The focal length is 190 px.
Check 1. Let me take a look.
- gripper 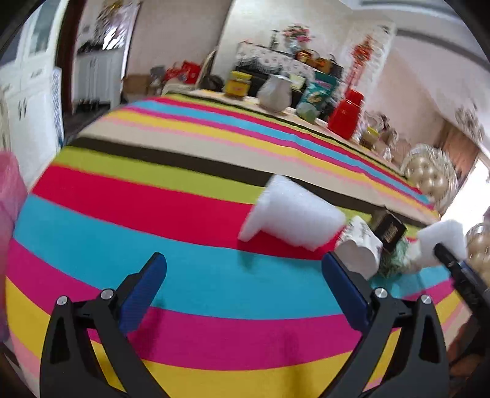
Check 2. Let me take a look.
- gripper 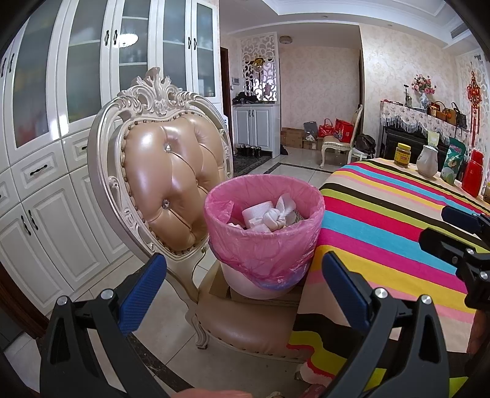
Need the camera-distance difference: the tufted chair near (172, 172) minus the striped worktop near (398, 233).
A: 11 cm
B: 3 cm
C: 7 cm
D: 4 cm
A: 11 cm
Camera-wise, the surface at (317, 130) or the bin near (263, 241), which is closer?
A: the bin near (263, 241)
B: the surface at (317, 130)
A: the bin near (263, 241)
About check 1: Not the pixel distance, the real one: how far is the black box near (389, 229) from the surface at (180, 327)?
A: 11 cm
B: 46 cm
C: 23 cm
C: 23 cm
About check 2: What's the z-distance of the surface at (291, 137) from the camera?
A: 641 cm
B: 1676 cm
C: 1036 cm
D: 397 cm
D: 397 cm
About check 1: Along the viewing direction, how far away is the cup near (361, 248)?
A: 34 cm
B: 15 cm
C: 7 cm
B: 15 cm
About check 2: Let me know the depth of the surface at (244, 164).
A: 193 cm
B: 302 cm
B: 302 cm
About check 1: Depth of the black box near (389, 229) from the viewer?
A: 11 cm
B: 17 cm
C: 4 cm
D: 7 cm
B: 17 cm
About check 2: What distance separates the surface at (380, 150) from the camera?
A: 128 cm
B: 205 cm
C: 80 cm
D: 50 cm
B: 205 cm
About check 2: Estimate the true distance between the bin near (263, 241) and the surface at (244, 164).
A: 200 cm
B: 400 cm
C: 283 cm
C: 283 cm
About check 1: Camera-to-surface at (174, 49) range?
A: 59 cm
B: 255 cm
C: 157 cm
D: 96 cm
B: 255 cm
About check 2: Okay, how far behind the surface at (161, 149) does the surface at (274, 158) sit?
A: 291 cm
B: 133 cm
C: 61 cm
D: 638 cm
A: 291 cm
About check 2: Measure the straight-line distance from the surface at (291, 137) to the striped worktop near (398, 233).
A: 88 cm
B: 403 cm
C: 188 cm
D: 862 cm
B: 403 cm
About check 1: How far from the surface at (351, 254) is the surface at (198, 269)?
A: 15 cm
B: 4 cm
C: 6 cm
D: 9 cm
A: 15 cm
